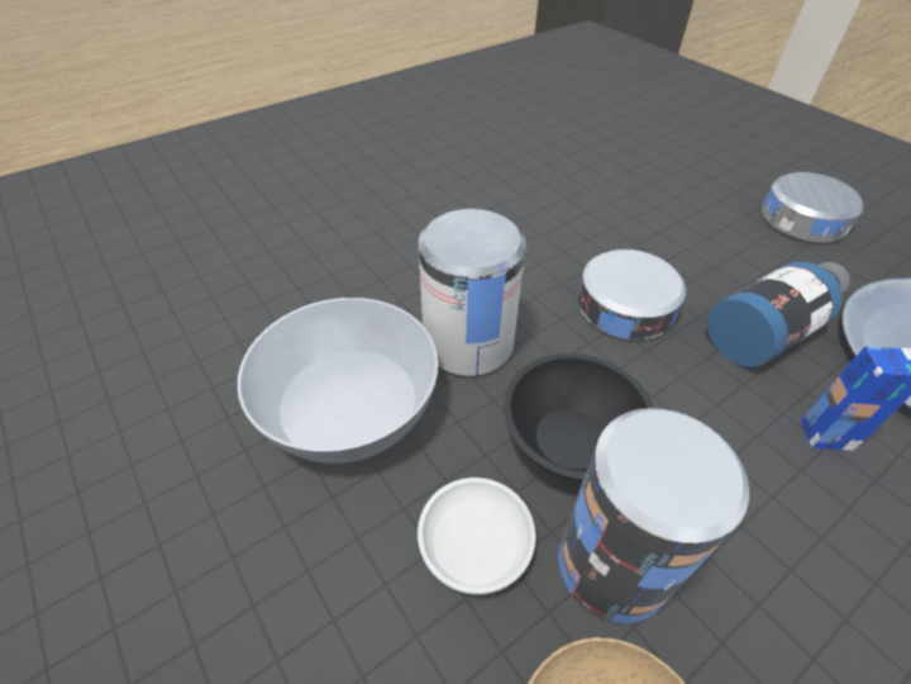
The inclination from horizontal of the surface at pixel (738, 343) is 90 deg.
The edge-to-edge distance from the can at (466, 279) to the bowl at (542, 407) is 31 mm.
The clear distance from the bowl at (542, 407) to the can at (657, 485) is 5 mm.
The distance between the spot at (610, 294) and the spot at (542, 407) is 117 mm.
